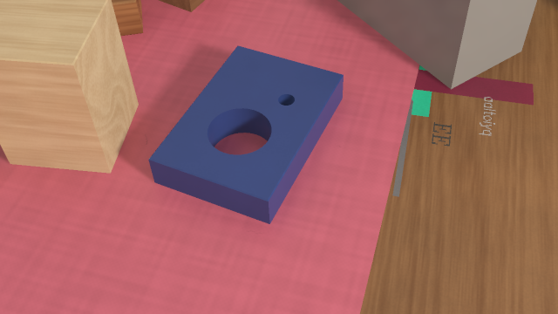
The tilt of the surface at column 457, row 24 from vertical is 0 deg.
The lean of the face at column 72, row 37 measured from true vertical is 90 deg.
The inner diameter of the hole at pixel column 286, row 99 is 0.7 cm.
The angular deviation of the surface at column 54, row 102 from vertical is 0 deg.
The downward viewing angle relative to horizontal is 48 deg.
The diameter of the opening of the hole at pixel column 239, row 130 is 2.7 cm.
